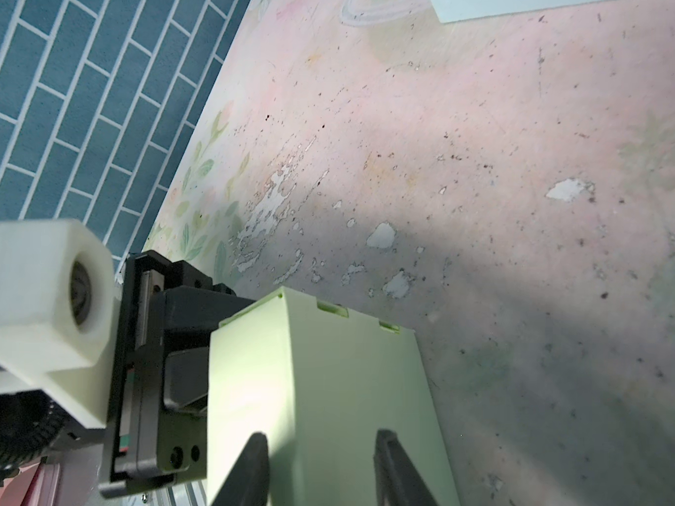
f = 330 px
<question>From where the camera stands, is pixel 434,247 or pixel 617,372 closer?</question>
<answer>pixel 617,372</answer>
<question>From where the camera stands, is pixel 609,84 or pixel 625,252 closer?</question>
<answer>pixel 625,252</answer>
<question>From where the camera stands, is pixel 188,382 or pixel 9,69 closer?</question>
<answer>pixel 188,382</answer>
